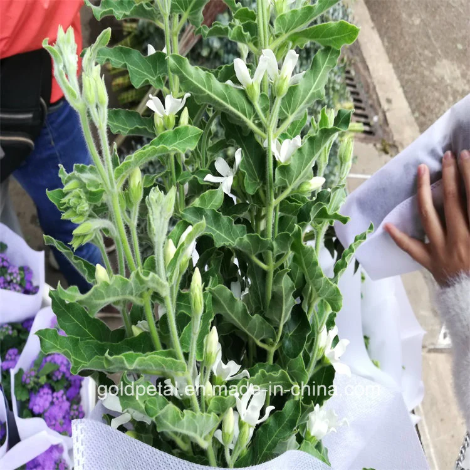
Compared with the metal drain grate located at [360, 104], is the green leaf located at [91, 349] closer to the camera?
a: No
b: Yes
b
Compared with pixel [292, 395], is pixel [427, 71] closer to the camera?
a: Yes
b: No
b
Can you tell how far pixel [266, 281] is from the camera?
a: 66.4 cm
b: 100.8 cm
a
